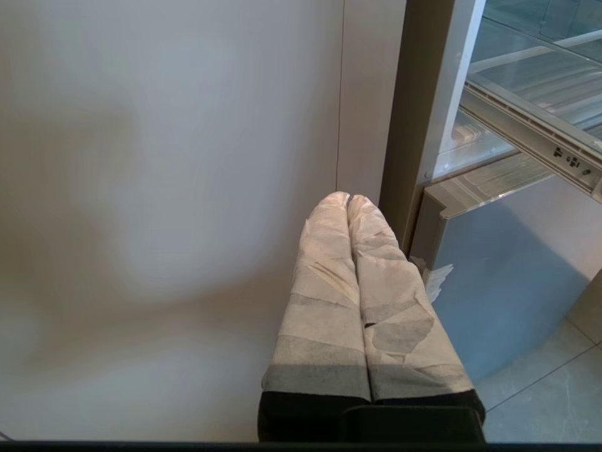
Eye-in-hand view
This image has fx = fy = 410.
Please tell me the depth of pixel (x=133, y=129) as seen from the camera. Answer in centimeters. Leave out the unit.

33.8

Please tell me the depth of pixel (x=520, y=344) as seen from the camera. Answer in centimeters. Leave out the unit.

110.9

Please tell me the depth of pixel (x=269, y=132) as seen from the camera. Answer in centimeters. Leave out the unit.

39.9

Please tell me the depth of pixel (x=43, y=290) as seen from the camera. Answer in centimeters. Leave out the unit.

40.1

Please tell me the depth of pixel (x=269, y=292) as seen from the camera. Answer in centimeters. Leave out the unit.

57.3

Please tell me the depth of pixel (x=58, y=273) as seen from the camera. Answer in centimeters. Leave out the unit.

39.6

